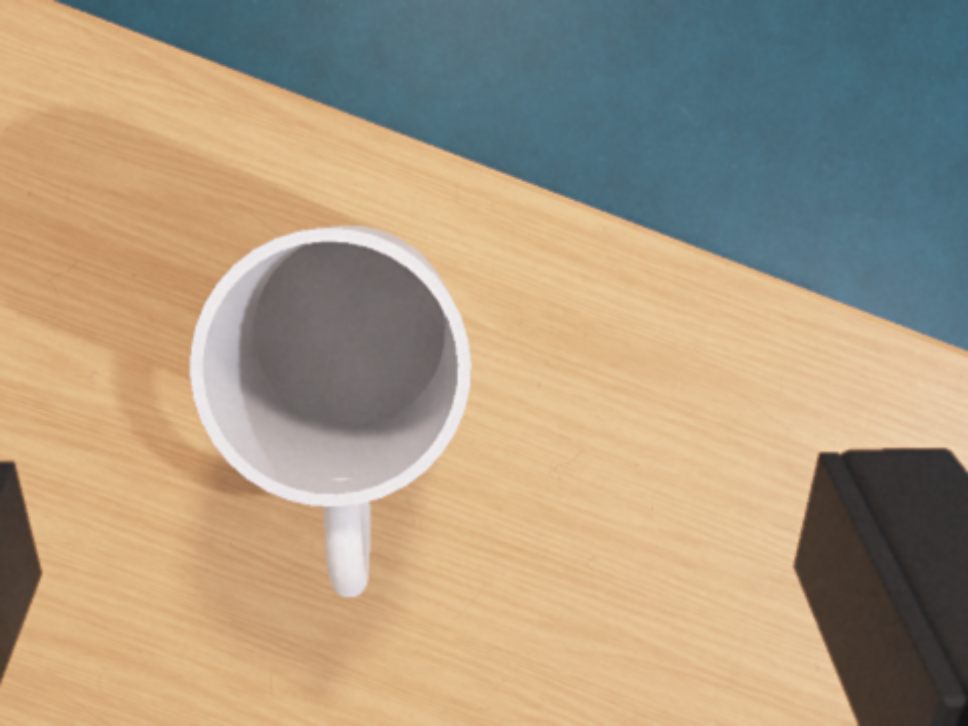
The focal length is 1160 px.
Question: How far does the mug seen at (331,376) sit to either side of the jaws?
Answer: Relative to the jaws, the side-to-side position of the mug seen at (331,376) is 2.5 cm to the left.

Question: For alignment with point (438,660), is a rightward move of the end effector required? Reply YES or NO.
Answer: YES.

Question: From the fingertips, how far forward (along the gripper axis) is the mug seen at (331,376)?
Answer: In the pointing direction, the distance still to close between the jaws and the mug seen at (331,376) is 25.0 cm.

